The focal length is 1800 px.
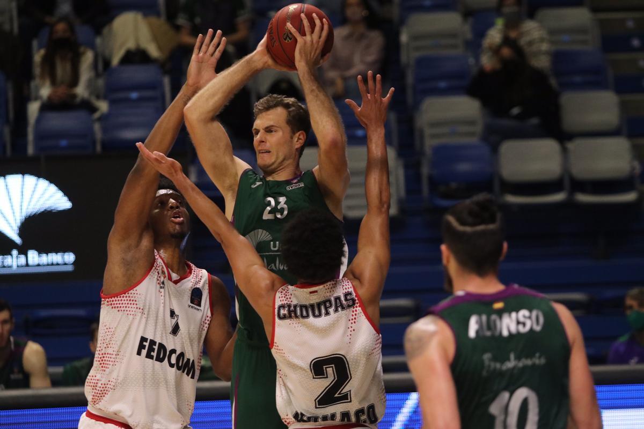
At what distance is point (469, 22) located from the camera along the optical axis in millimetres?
21312

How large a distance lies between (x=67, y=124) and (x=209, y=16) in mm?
2501

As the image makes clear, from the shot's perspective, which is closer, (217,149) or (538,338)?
(538,338)

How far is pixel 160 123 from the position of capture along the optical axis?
26.0 ft

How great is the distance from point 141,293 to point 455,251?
227cm

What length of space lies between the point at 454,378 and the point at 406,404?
3.88 meters

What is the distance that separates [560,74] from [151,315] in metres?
13.2

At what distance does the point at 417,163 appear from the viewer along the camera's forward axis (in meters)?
19.4

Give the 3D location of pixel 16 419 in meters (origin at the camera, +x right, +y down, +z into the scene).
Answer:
(-1.58, 1.06, 9.32)

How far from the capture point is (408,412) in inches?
373

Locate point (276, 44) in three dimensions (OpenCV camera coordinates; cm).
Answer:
(-20, -75, 798)

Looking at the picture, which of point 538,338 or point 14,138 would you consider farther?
point 14,138

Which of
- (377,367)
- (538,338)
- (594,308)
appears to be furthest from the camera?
(594,308)

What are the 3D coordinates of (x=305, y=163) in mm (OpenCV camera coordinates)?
(-151, -474, 16687)

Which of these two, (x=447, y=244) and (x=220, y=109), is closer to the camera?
(x=447, y=244)

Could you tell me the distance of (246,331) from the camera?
7695mm

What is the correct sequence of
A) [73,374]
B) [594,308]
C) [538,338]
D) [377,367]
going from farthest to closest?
1. [594,308]
2. [73,374]
3. [377,367]
4. [538,338]

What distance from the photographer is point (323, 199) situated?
7914 mm

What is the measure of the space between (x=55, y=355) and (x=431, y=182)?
4512 millimetres

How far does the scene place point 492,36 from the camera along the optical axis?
1872 centimetres

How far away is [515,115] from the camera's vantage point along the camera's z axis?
60.6 ft

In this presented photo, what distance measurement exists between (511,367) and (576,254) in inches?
488

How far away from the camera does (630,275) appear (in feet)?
55.9
